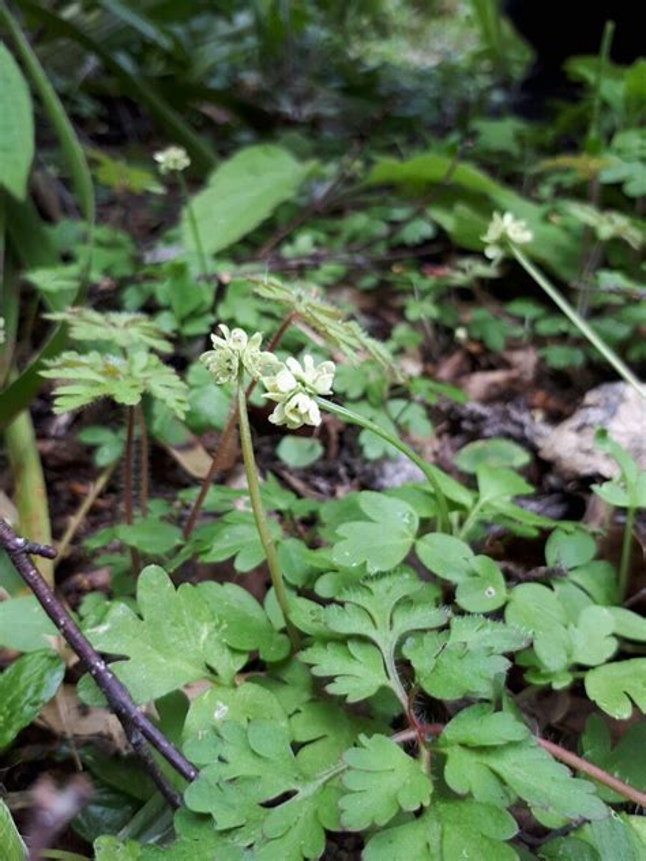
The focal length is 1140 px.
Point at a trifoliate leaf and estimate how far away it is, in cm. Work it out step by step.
Location: (165, 639)
Opposite edges: (90, 628), (245, 655)
Apparent size = sqrt((245 - 90)^2 + (655 - 628)^2) = 157 px
Real size ≈ 1.7 cm
Depth = focal length * real size / apparent size = 1140 * 1.7 / 157 = 12.3 cm
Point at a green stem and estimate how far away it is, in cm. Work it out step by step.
Location: (259, 510)
Opposite edges: (240, 379), (295, 649)
Apparent size = sqrt((295 - 240)^2 + (649 - 379)^2) = 276 px
Real size ≈ 2.9 cm
Depth = focal length * real size / apparent size = 1140 * 2.9 / 276 = 12.0 cm
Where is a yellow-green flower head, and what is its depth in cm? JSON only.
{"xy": [236, 356], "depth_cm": 11.6}
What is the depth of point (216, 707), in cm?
11.8
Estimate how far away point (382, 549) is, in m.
0.13
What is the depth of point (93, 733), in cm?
13.4
